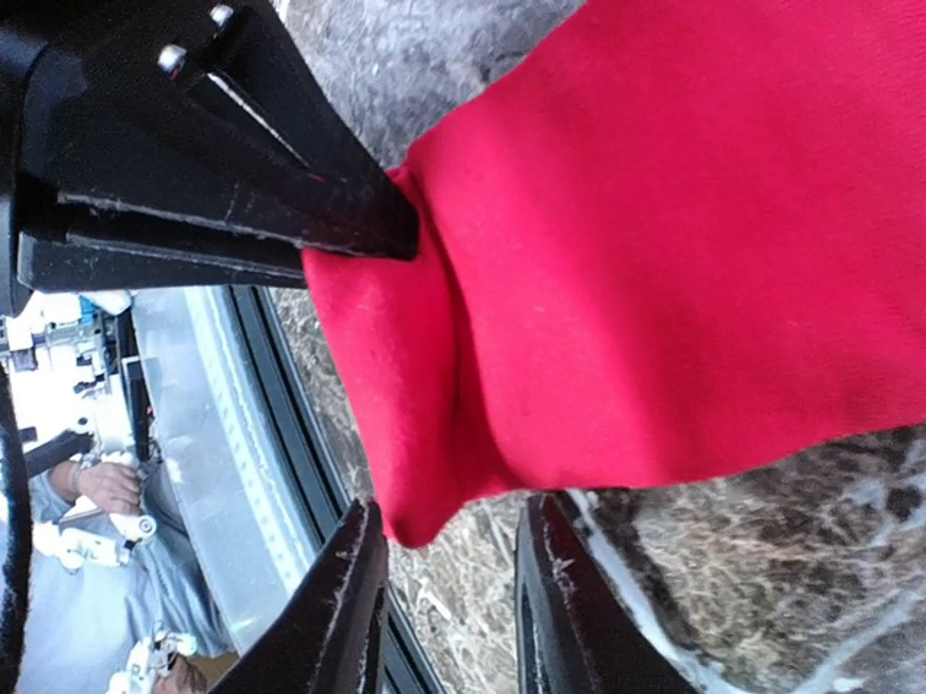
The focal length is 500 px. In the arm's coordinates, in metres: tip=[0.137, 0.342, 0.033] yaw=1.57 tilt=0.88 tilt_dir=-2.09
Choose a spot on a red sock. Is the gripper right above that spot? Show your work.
Red sock: at (663, 285)
Going straight down, the gripper lands at: (523, 489)
Error right in the picture ≈ 0.024 m
Error up in the picture ≈ 0.041 m
Picture right, in the arm's axes = (cos(yaw), sin(yaw)) = (cos(1.57), sin(1.57)) = (0.001, 1.000)
Picture up, in the arm's axes = (-sin(yaw), cos(yaw)) = (-1.000, 0.001)
Move = error right × picture right + error up × picture up = 0.024 × (0.001, 1.000) + 0.041 × (-1.000, 0.001) = (-0.041, 0.024) m
Target = tip + move = (0.137, 0.342) + (-0.041, 0.024) = (0.096, 0.366) m
Distance to move = √((-0.041)² + 0.024²) = 0.048 m
Lined up (within 0.02 m)? 0.048 ≥ 0.02, so no
